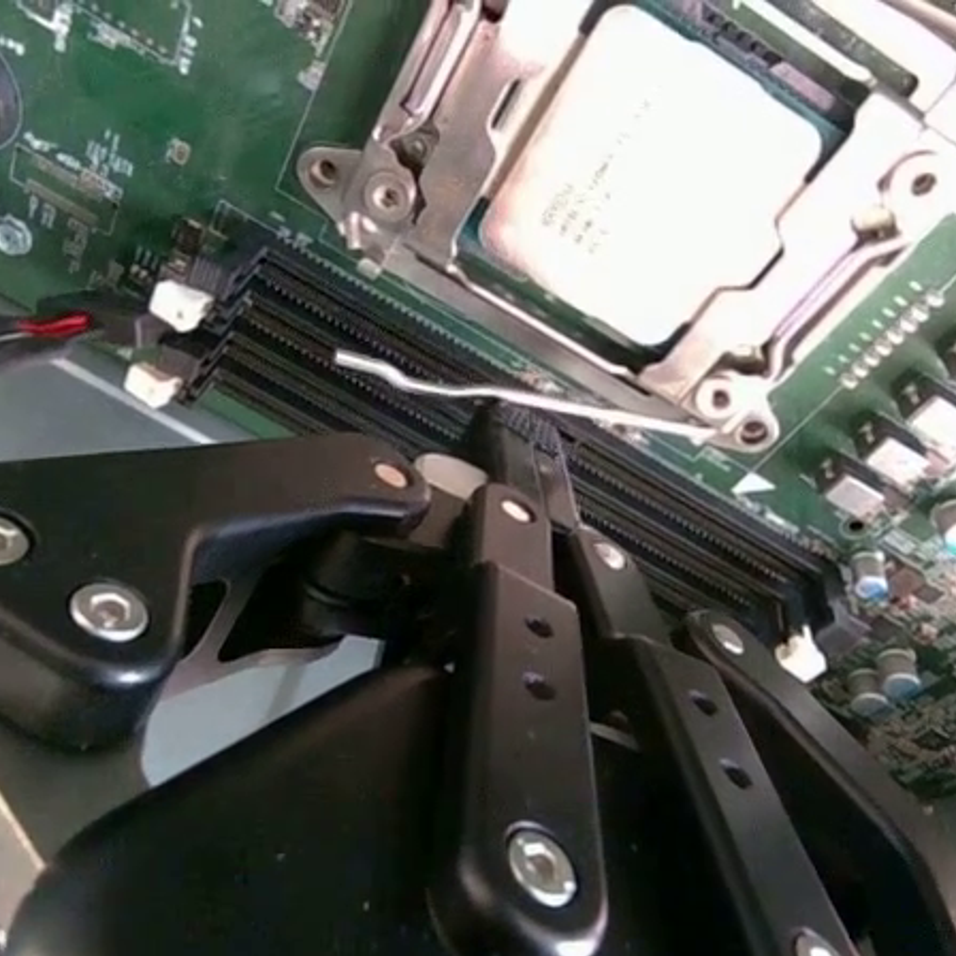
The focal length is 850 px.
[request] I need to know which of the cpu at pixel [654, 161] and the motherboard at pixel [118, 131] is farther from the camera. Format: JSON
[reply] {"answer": "motherboard"}
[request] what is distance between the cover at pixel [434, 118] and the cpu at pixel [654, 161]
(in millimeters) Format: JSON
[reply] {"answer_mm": 35}
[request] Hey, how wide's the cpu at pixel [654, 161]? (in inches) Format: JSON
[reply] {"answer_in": 1.7}
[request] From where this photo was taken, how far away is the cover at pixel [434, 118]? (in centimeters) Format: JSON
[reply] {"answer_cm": 13.4}
